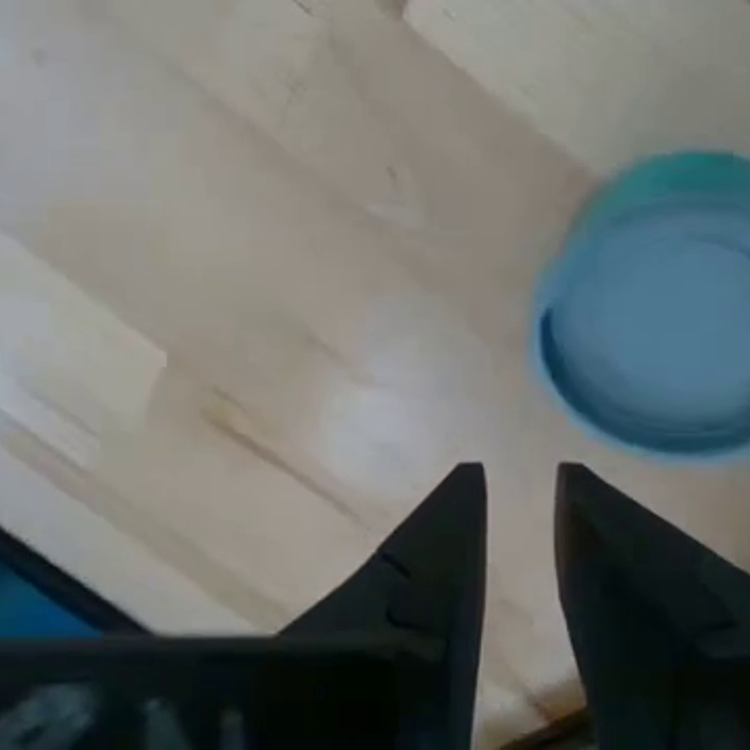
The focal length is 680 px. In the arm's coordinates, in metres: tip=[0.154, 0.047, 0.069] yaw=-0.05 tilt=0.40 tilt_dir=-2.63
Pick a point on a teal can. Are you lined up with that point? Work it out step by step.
Teal can: at (696, 326)
Where the gripper would land: (589, 338)
Gap right in the image ≈ 0.022 m
Gap up in the image ≈ 0.006 m
Image right, in the arm's axes = (cos(yaw), sin(yaw)) = (cos(-0.05), sin(-0.05)) = (0.999, -0.050)
Image up, in the arm's axes = (-sin(yaw), cos(yaw)) = (0.050, 0.999)
Move = gap right × image right + gap up × image up = 0.022 × (0.999, -0.050) + 0.006 × (0.050, 0.999) = (0.022, 0.005) m
Goal = tip + move = (0.154, 0.047) + (0.022, 0.005) = (0.176, 0.052) m
Length of the move = √(0.022² + 0.005²) = 0.023 m
Lined up (within 0.02 m)? 0.023 ≥ 0.02, so no
